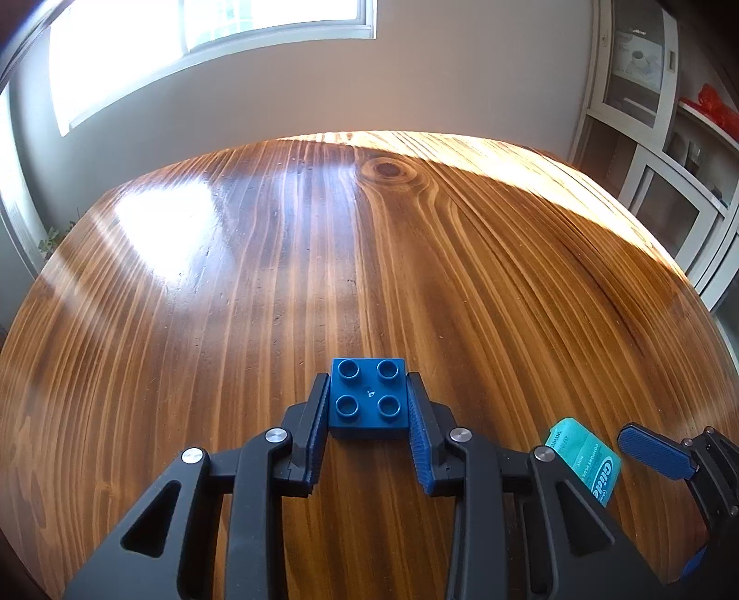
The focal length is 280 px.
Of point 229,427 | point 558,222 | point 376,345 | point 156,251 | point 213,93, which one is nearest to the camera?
point 229,427

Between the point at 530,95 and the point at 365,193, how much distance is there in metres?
1.102

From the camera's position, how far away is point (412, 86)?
0.739 m

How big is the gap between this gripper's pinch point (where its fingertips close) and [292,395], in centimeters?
3.5

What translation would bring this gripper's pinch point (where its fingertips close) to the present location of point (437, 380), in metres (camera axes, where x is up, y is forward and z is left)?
(-0.001, 0.004, -0.036)

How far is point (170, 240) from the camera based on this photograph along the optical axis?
21.7 centimetres

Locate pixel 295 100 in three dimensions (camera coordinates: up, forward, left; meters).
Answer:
(0.686, 0.733, 0.229)

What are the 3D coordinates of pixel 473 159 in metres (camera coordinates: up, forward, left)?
(0.211, 0.344, -0.154)

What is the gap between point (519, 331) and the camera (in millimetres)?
154

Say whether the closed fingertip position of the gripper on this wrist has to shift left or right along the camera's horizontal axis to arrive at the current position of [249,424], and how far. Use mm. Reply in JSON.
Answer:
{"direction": "left", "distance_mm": 54}

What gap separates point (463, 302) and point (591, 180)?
0.498 metres

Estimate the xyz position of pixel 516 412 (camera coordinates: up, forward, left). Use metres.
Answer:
(-0.052, 0.122, -0.076)

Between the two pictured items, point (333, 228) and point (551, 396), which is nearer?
point (551, 396)

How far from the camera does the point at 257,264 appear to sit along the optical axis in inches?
7.48

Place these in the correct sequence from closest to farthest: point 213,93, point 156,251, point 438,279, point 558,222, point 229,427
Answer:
point 229,427 < point 438,279 < point 156,251 < point 558,222 < point 213,93

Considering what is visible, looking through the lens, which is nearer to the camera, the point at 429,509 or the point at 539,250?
the point at 429,509

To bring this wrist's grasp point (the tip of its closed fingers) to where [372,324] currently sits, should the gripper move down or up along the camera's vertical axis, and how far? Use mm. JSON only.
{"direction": "up", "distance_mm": 26}

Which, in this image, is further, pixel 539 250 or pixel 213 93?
pixel 213 93

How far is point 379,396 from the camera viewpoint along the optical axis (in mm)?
108

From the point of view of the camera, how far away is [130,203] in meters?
0.290

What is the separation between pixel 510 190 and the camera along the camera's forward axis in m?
0.283

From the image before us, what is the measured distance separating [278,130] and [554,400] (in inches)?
40.36

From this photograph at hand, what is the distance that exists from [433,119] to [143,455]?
111.8 cm

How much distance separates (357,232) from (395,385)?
0.137 metres

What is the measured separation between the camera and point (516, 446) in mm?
110

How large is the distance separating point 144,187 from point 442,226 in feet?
1.477

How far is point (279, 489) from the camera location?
2.56 inches
